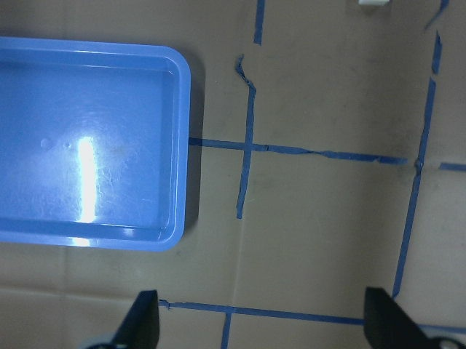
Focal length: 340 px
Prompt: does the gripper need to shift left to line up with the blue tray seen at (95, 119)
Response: yes

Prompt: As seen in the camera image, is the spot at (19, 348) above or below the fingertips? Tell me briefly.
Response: The spot at (19, 348) appears below the fingertips in the camera image.

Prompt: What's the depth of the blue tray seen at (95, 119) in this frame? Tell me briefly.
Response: Looks like 46.0 cm.

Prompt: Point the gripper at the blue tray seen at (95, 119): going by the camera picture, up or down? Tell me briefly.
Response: Camera frame says up.

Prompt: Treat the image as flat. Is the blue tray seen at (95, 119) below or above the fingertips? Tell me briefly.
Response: In the image, the blue tray seen at (95, 119) is above the fingertips.

